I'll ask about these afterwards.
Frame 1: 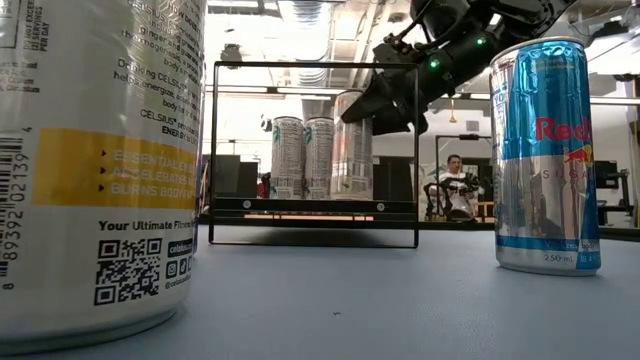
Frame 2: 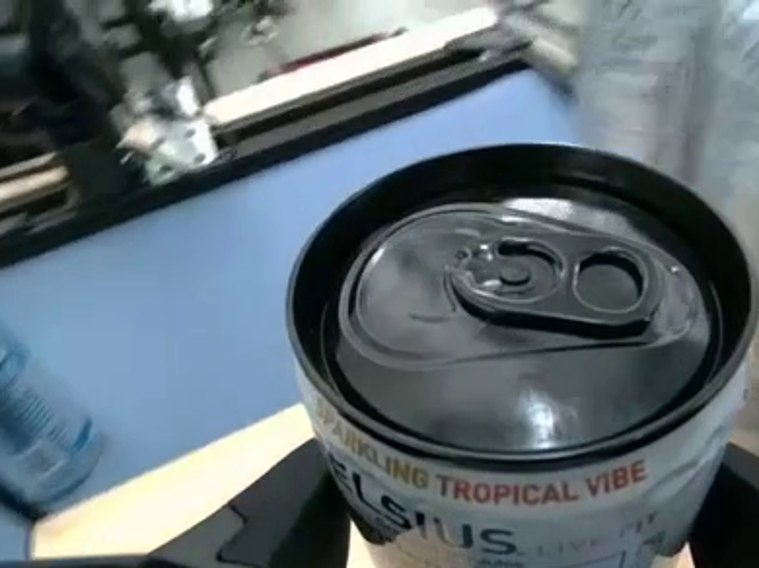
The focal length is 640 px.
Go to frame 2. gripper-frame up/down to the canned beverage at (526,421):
3 centimetres up
